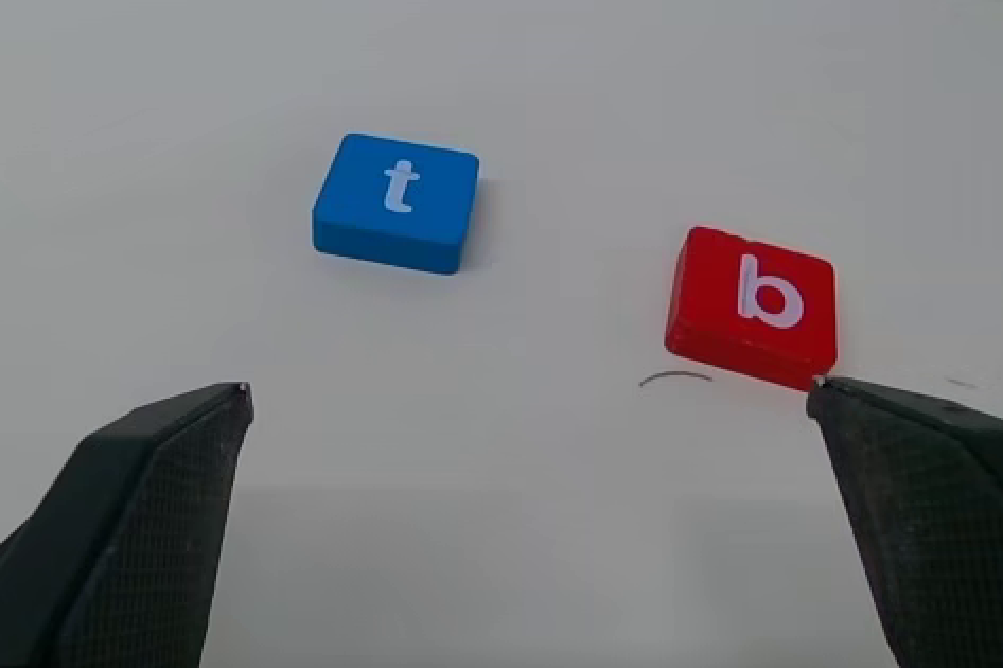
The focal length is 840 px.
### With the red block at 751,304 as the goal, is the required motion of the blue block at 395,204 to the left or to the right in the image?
Right

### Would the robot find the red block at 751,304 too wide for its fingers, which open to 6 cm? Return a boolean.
False

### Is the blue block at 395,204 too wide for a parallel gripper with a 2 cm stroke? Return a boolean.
True

